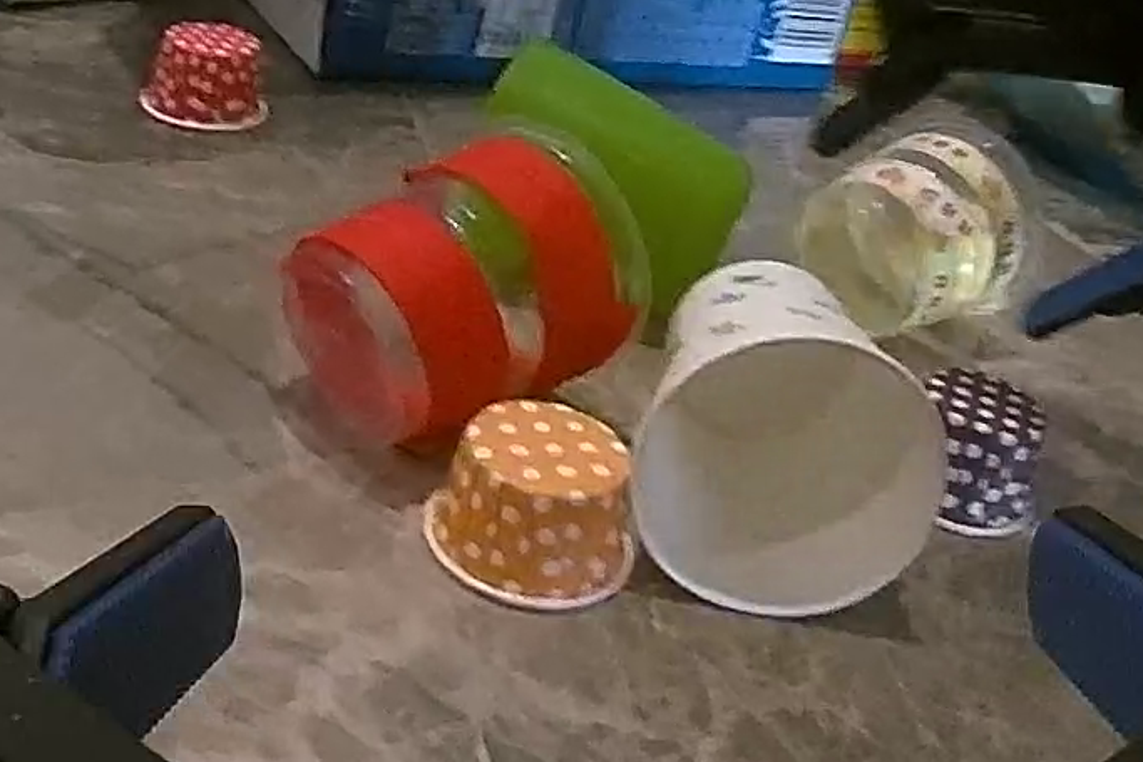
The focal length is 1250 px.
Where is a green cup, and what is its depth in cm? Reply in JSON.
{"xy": [648, 151], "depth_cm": 37.9}
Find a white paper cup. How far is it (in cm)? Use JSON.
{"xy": [782, 453], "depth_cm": 27.4}
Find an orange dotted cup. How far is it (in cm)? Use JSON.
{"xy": [539, 494], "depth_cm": 26.4}
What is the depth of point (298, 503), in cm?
28.2
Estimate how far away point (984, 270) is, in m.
0.427
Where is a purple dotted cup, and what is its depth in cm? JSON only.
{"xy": [991, 444], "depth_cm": 33.4}
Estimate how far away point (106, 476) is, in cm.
27.0
